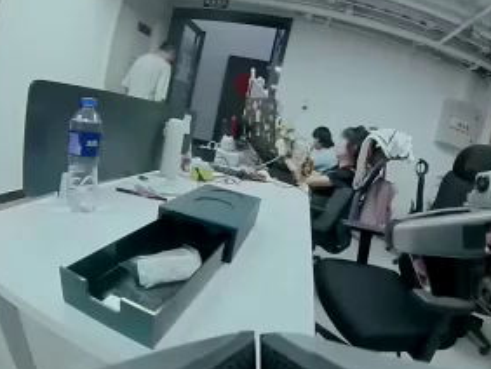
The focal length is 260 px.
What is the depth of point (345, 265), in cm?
115.1
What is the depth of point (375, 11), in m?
2.763
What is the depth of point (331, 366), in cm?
7.7
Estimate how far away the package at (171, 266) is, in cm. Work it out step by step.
Physical size ≈ 9.7 cm
Opposite edges: (132, 274), (201, 261)
Apparent size = sqrt((201 - 132)^2 + (274 - 261)^2) = 70 px
Depth = focal length * physical size / apparent size = 260 * 9.7 / 70 = 36.0 cm
